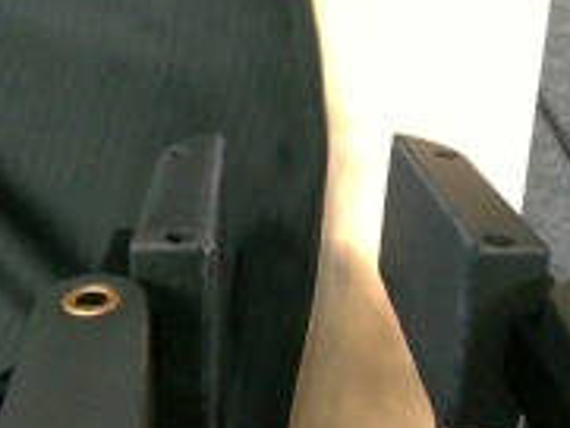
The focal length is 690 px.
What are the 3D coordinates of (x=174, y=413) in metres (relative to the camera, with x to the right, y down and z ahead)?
(-0.013, 0.022, 0.078)

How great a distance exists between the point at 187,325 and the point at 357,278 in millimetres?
36

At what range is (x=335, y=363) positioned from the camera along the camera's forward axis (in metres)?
0.099

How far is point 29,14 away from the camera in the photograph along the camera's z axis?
146 mm

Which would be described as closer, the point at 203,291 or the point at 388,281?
the point at 203,291

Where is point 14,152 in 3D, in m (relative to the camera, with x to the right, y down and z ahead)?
(-0.052, -0.012, 0.128)

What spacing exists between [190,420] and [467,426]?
0.032m

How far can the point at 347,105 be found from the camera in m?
0.137

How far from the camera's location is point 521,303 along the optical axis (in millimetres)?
76

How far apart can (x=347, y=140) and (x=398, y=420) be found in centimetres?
5.1

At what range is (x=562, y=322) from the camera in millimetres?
70

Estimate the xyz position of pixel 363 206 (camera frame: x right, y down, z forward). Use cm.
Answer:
(1.2, -0.1, 11.2)

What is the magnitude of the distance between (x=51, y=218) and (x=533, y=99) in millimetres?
95

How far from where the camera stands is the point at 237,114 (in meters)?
0.127

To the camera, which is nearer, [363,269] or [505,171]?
[363,269]

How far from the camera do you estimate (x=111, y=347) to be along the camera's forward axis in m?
0.064

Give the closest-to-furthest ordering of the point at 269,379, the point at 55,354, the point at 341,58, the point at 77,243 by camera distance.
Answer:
the point at 55,354
the point at 269,379
the point at 77,243
the point at 341,58

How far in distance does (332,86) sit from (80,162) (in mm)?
52

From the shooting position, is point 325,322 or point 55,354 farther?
point 325,322

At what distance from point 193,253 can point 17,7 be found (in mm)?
101

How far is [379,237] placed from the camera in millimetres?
107

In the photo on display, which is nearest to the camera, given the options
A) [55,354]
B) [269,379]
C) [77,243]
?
[55,354]

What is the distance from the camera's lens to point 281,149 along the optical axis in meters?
0.121
